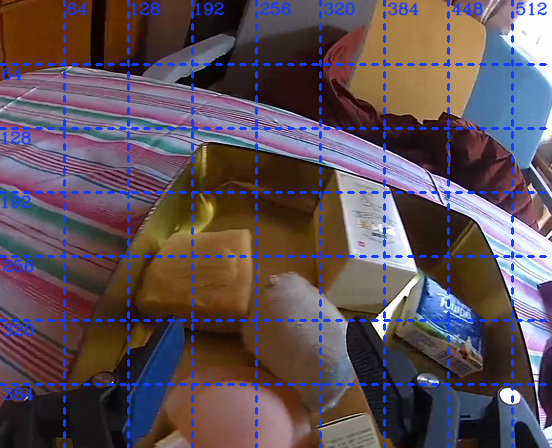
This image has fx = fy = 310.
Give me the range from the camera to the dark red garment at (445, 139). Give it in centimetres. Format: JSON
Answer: {"estimate_cm": 55.7}
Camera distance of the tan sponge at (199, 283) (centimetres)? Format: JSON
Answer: {"estimate_cm": 16.6}
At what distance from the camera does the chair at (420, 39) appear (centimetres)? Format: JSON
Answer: {"estimate_cm": 72.1}
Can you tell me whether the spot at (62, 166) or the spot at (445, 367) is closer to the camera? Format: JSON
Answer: {"estimate": "spot at (445, 367)"}
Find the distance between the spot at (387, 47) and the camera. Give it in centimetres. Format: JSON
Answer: {"estimate_cm": 75.5}
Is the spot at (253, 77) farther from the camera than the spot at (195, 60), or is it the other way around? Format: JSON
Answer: {"estimate": "spot at (253, 77)"}
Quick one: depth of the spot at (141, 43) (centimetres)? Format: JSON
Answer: {"estimate_cm": 105.2}
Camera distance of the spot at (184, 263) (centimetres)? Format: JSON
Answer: {"estimate_cm": 17.4}
